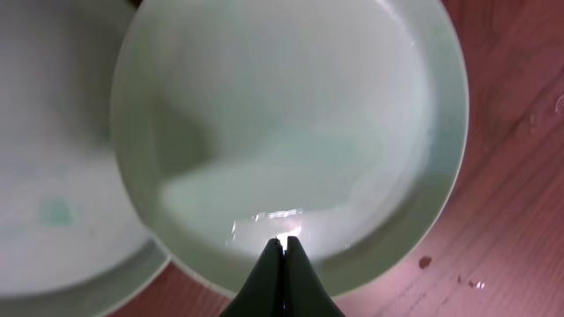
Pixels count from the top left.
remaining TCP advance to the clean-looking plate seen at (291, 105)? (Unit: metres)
0.087 m
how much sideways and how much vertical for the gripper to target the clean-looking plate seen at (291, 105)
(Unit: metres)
right: 0.006 m and up: 0.031 m
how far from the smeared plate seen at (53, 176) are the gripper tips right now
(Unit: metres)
0.135 m
